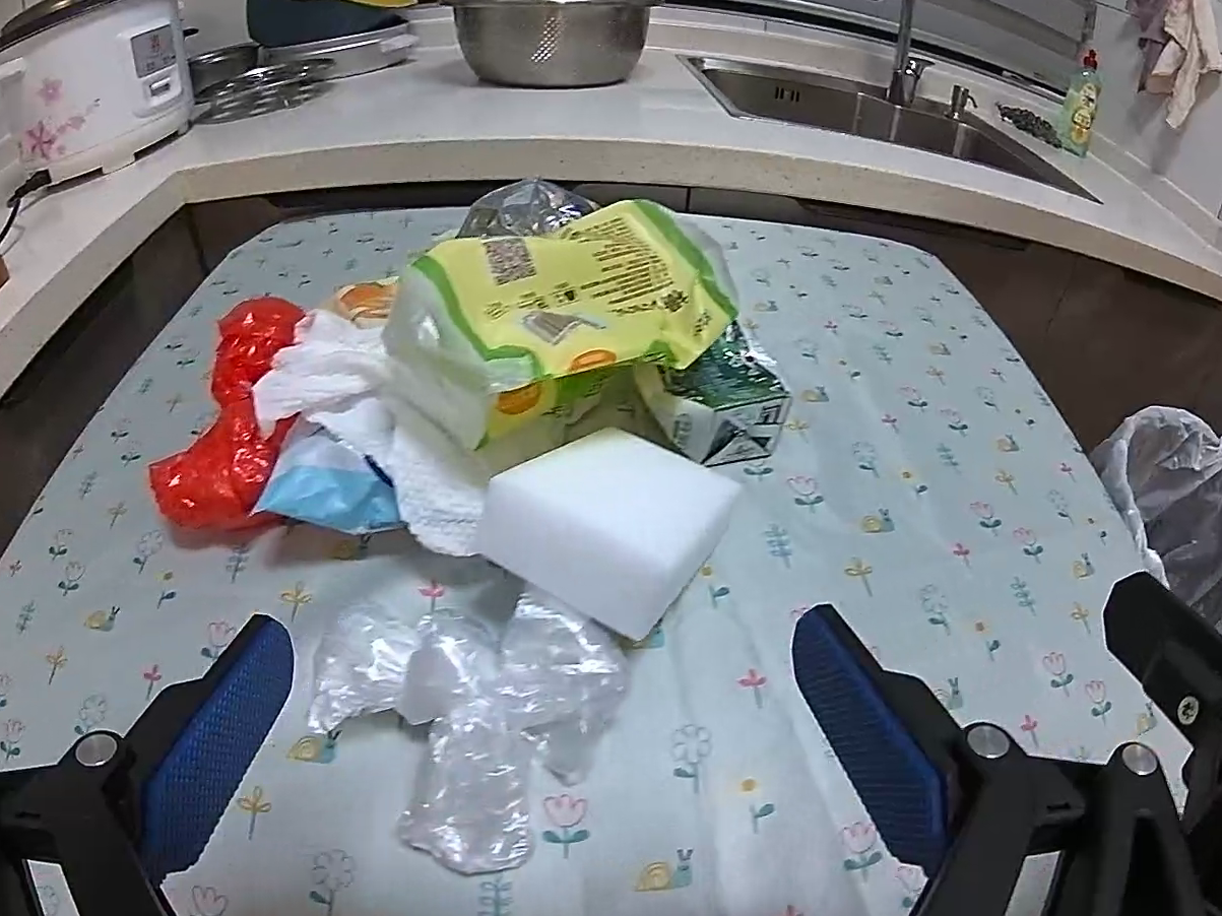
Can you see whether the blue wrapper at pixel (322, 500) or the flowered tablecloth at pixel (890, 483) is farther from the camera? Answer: flowered tablecloth
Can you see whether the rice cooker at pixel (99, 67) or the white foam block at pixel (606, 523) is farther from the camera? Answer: rice cooker
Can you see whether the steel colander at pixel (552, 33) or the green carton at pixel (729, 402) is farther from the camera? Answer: steel colander
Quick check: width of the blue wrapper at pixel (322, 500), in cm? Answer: 3.6
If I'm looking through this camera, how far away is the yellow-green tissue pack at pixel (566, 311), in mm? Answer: 260
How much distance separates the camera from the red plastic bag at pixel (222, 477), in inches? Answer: 10.1
